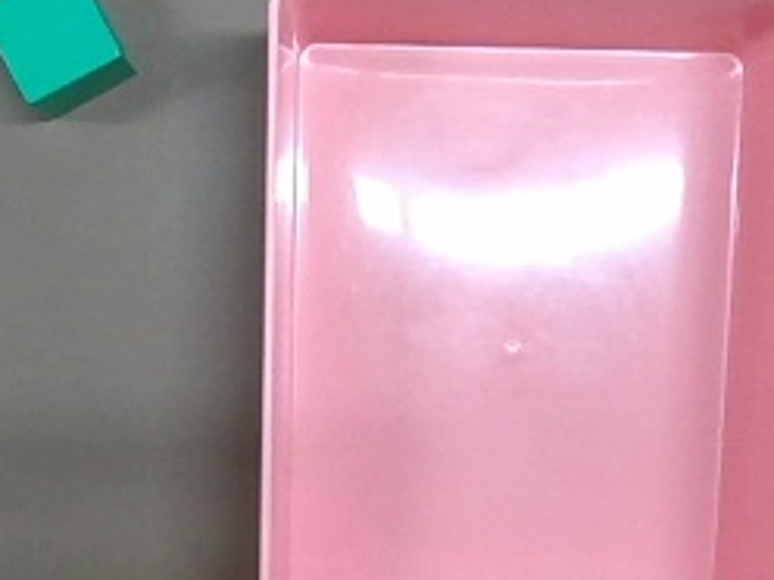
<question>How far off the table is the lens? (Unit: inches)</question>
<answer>Roughly 24.0 inches.</answer>
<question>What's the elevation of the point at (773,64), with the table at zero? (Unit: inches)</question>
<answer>Roughly 1.1 inches.</answer>
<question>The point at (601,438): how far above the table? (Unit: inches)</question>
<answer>Roughly 0.0 inches.</answer>
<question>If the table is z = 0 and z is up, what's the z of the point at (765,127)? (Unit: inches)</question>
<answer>Roughly 0.9 inches.</answer>
